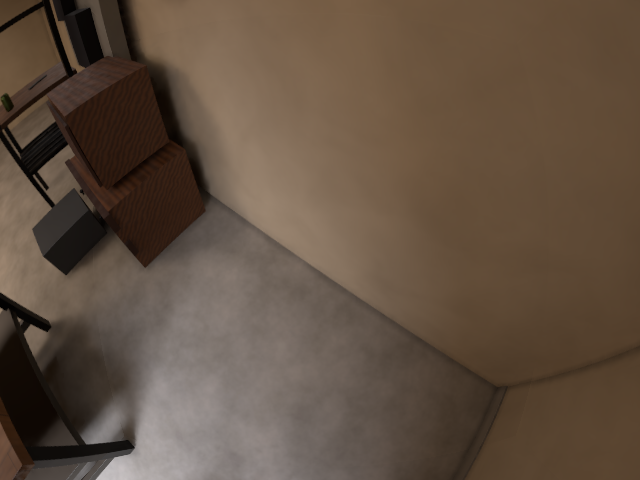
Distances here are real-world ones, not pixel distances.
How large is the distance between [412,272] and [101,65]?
1839 millimetres

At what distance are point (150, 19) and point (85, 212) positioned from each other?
48.02 inches

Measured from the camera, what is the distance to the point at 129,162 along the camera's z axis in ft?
3.933

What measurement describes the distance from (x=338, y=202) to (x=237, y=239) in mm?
863

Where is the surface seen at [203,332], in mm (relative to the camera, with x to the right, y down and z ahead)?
(-630, 500, 1426)

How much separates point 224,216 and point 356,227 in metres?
1.022

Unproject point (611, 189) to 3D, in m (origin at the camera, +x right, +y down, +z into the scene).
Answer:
(0.683, -0.118, 0.424)

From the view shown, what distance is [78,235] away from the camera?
144.0cm

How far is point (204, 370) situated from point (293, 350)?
0.487 m

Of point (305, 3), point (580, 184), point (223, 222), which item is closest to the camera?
point (580, 184)

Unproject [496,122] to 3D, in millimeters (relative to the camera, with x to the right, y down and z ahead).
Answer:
(408, -272, 545)

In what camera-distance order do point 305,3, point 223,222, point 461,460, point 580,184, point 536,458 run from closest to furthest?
point 580,184 → point 305,3 → point 536,458 → point 461,460 → point 223,222

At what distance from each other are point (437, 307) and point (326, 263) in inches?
24.99

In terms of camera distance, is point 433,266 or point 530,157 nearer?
point 530,157

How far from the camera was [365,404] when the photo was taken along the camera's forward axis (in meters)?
1.306

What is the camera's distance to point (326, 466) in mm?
1118

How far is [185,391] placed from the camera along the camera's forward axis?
1244 mm

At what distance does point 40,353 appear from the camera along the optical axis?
115.1 centimetres

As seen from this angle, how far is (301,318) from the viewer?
5.013 ft

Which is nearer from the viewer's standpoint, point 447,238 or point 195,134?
point 447,238

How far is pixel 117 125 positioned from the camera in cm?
102.1

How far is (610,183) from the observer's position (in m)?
0.419

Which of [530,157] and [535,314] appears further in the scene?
[535,314]
